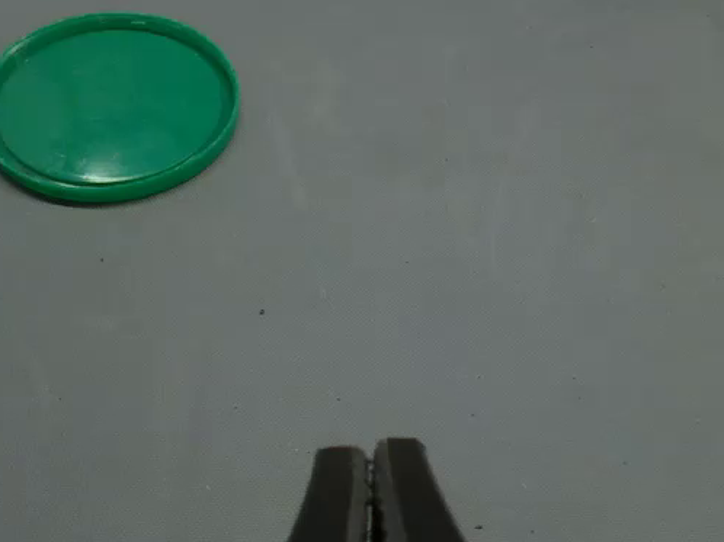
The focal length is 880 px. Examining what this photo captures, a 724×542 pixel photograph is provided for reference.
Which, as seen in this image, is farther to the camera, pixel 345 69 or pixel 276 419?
pixel 345 69

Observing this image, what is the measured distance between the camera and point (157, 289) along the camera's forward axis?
262 mm

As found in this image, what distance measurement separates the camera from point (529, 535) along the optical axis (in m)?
0.225

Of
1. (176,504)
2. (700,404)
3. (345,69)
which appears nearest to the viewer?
(176,504)

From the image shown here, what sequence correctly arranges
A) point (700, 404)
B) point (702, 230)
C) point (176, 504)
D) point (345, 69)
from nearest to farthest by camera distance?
1. point (176, 504)
2. point (700, 404)
3. point (702, 230)
4. point (345, 69)

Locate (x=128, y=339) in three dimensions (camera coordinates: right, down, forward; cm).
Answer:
(-6.7, 2.0, 25.1)

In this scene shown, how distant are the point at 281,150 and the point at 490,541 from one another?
14.5 cm

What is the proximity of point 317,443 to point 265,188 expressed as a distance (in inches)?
3.63

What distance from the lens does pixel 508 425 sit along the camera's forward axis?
0.797ft

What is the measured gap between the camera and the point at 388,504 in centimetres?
15.4

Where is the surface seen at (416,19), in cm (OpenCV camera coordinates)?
(2.1, -9.7, 34.3)

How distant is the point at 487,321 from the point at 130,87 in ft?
0.491

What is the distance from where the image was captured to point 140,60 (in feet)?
1.038

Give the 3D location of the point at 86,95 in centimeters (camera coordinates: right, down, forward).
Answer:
(-9.6, -6.1, 30.4)

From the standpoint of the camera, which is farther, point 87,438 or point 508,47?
point 508,47

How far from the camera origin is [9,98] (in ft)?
0.988

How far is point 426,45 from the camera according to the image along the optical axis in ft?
1.096

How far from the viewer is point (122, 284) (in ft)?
0.860

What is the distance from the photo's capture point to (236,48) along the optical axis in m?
0.328

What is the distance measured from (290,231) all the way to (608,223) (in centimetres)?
10.2

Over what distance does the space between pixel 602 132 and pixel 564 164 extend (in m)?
0.022

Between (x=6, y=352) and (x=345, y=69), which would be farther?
(x=345, y=69)

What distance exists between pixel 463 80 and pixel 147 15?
4.70 inches
